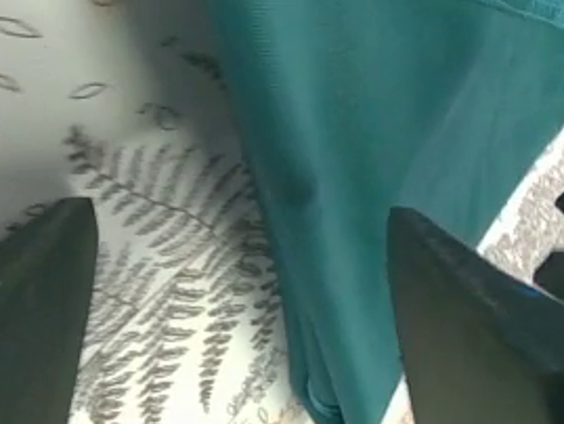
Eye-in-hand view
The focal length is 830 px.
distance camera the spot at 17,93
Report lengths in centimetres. Relative to the camera, the spot at 17,93 sits at a depth of 12.9 cm.
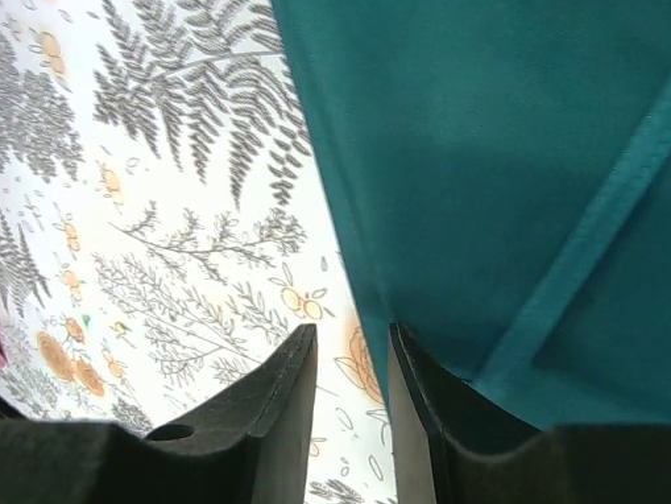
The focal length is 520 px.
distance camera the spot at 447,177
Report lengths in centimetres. Relative to the camera, the spot at 447,177 sits at a depth of 13.9 cm.
